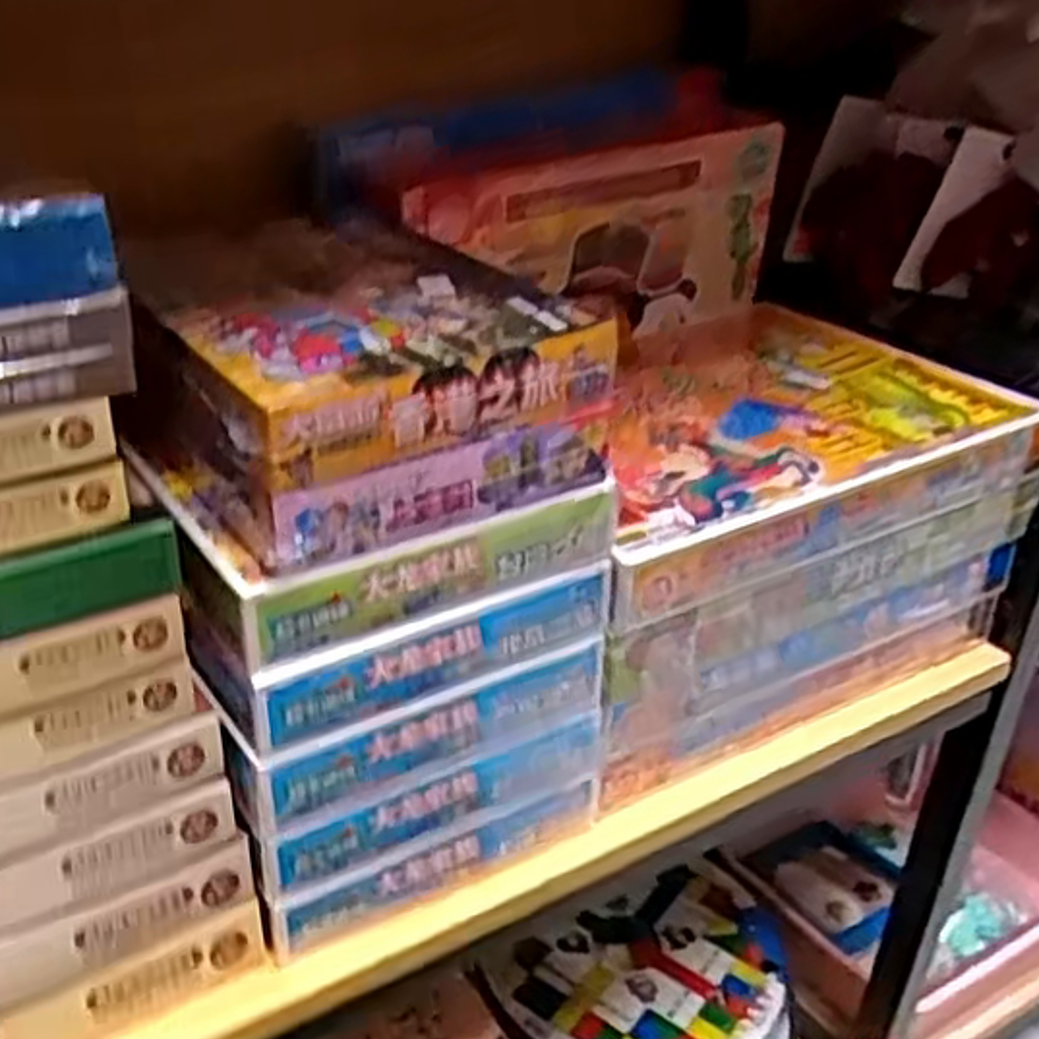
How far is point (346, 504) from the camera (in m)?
0.446
